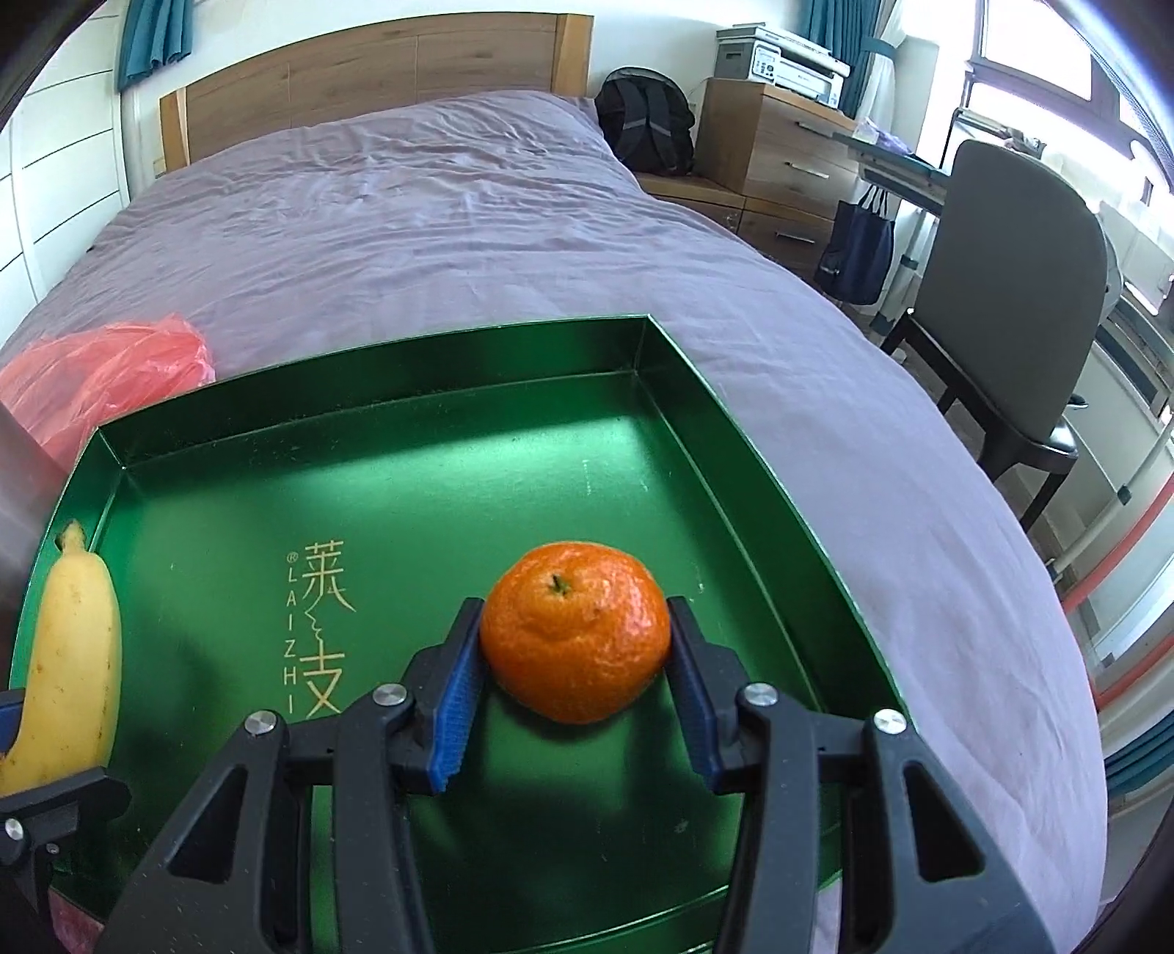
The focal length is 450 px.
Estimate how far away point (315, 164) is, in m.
0.712
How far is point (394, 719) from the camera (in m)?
0.069
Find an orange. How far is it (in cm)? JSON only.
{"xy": [577, 621], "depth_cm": 9.4}
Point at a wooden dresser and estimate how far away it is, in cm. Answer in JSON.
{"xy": [768, 153], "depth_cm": 102.2}
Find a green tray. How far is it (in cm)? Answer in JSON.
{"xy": [340, 498], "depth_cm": 15.8}
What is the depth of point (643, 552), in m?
0.152
